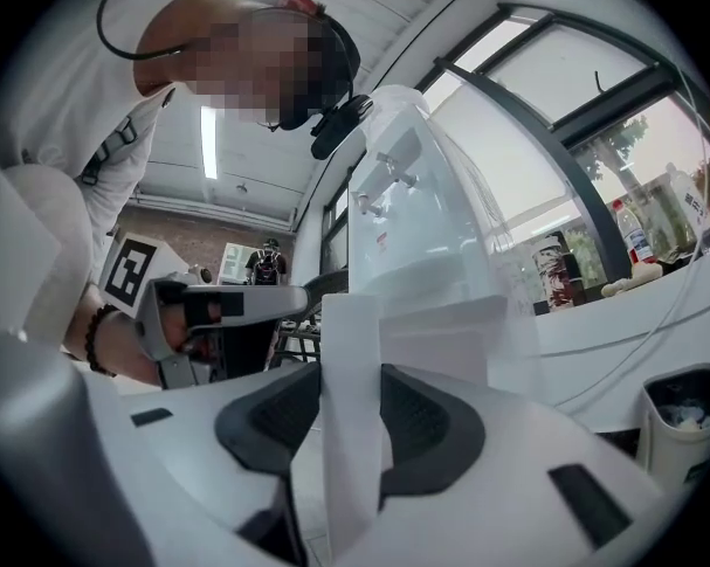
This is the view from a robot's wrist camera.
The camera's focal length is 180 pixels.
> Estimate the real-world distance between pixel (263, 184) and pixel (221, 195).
3 ft
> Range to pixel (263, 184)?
9 ft
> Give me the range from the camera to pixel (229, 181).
8 ft
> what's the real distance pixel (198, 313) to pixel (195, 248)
13 ft
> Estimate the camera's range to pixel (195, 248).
8 ft
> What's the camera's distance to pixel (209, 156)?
5 ft
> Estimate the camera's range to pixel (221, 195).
9 ft
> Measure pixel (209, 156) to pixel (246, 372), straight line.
10 ft
